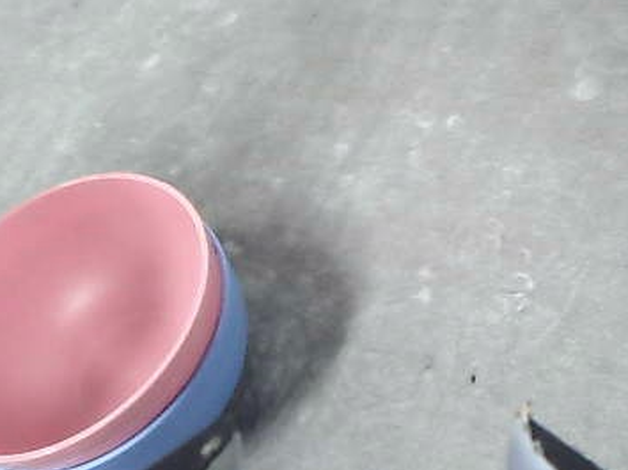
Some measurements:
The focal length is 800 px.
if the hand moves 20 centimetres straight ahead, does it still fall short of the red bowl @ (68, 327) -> Yes
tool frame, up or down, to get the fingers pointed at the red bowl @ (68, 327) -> Down
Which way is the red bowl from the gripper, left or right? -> Left
